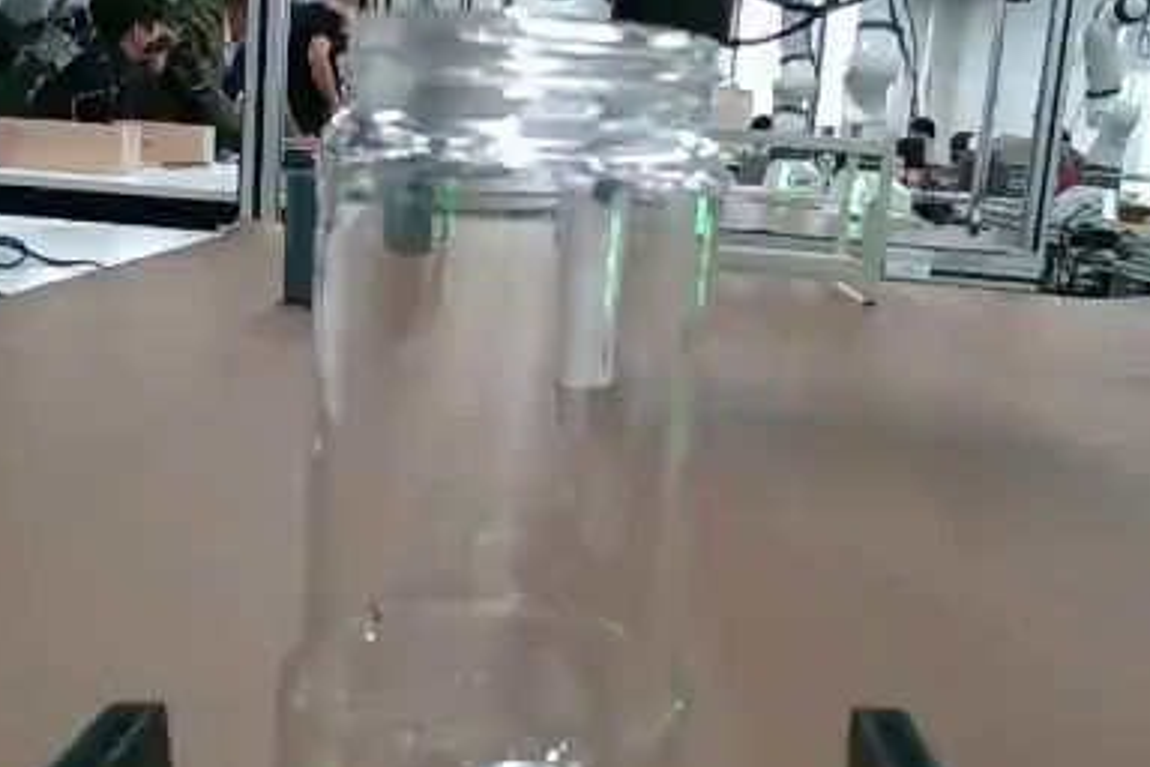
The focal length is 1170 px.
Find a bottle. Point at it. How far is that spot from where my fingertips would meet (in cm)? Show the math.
Where the fingertips would meet: pixel (518, 723), depth ≈ 15.6 cm
Bottle: pixel (477, 726), depth ≈ 17.0 cm
Forward = object depth − fingertip depth = 17.0 − 15.6 = 1.4 cm
Right of the fingertips ≈ -0.7 cm
Down from the fingertips ≈ 0.5 cm
Straight-line distance = √(forward² + right² + down²) = √(1.4² + (-0.7)² + 0.5²) = 1.6 cm
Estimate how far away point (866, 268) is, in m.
1.298
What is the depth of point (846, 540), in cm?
45.6
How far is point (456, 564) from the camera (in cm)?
16.6
